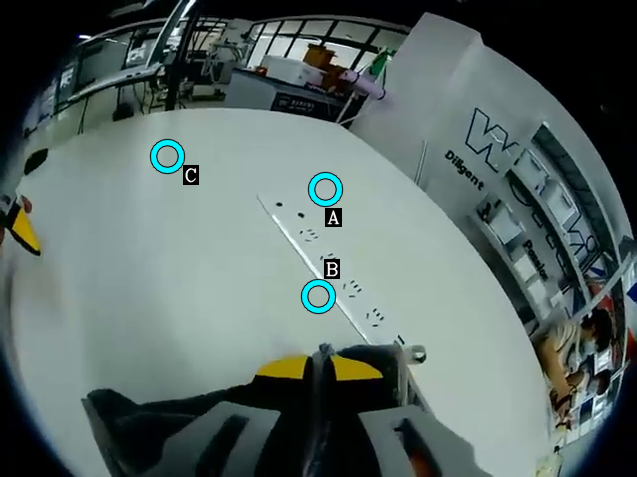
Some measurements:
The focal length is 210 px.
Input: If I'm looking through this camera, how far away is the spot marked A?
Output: about 34 cm
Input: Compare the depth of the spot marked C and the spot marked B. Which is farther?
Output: the spot marked C
